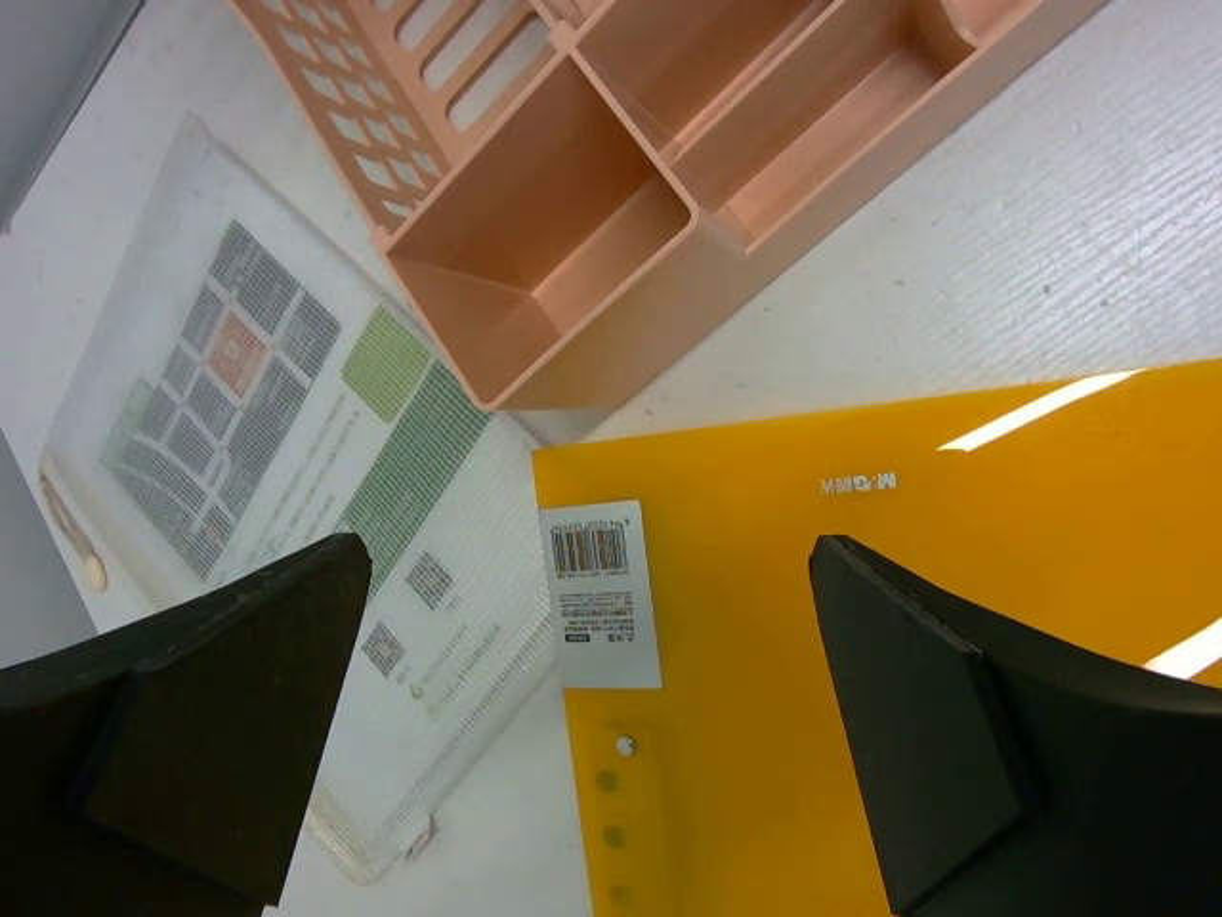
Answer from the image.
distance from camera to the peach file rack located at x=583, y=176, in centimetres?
25 centimetres
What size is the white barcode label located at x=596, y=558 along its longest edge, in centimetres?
7 centimetres
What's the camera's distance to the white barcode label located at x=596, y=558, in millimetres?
278 millimetres
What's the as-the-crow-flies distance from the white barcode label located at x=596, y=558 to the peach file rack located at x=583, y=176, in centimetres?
13 centimetres
